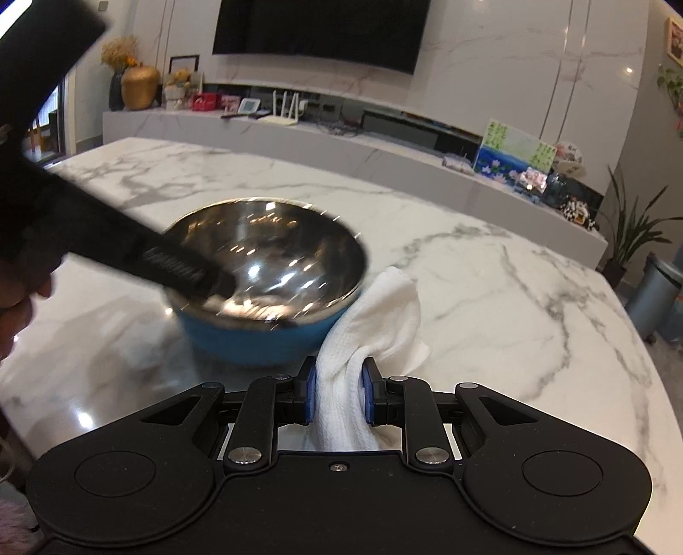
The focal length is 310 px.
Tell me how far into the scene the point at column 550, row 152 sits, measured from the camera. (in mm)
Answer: 1261 millimeters
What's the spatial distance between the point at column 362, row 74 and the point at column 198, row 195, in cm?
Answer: 144.0 centimeters
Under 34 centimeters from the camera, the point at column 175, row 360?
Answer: Yes
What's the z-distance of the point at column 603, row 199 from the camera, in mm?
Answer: 1263 millimeters
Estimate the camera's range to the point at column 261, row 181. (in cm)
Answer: 47.5 centimeters
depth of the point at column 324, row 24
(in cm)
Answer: 122.0 centimeters
